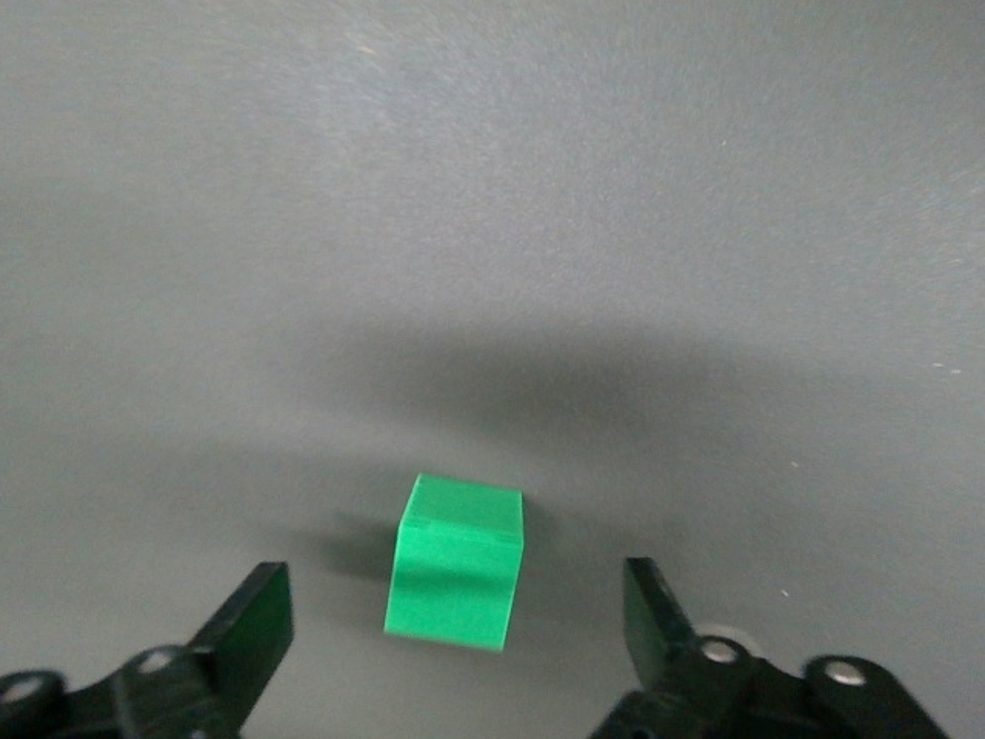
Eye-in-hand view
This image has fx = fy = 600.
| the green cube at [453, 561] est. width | 3.4 centimetres |
